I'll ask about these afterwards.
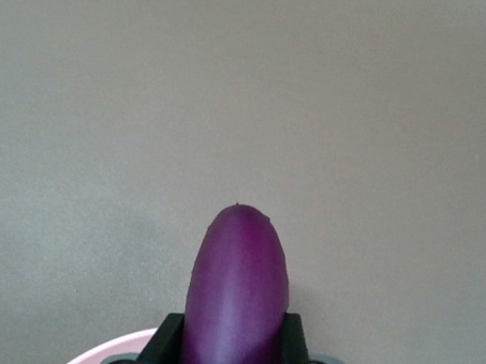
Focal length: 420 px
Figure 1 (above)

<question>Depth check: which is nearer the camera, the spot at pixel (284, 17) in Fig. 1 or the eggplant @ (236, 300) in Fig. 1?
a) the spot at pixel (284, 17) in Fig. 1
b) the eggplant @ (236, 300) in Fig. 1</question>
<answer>b</answer>
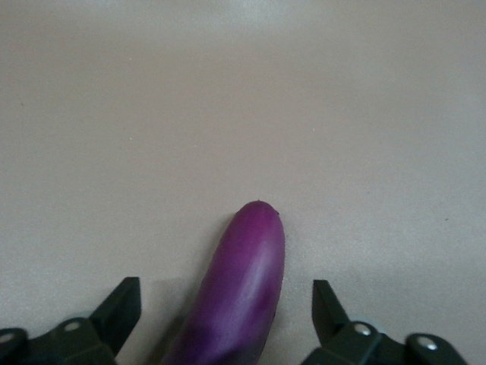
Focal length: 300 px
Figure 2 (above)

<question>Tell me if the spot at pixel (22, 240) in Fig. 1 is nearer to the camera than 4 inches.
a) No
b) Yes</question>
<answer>a</answer>
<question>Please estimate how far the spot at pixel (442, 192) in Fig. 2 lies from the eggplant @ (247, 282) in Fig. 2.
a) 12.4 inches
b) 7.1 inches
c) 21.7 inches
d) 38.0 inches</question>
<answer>b</answer>
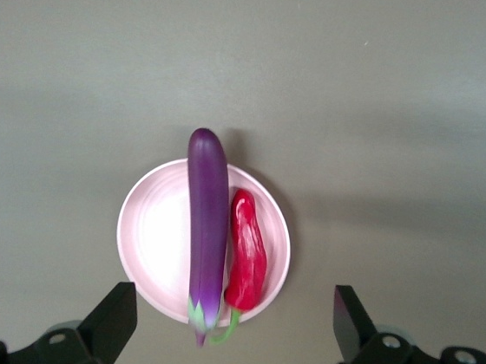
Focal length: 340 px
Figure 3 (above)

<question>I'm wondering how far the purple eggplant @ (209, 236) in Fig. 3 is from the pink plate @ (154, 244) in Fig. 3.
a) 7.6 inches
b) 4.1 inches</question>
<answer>b</answer>
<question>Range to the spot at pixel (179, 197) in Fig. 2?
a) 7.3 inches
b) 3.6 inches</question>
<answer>a</answer>
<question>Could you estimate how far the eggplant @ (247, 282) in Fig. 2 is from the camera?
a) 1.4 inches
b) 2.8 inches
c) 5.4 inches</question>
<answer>c</answer>
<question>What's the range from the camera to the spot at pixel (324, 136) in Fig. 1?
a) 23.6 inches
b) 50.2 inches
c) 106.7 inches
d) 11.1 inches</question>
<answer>d</answer>
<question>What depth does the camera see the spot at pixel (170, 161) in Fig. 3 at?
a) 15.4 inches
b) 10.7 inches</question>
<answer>a</answer>
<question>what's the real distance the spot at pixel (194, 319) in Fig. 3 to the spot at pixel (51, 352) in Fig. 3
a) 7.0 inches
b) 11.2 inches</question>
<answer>b</answer>
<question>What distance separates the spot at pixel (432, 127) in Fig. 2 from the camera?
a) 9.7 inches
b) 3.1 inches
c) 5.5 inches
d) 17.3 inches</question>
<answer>a</answer>
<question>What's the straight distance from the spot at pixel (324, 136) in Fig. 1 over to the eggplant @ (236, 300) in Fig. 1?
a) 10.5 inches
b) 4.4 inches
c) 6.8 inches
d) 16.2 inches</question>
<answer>c</answer>
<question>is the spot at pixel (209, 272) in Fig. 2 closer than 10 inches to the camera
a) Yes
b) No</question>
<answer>a</answer>
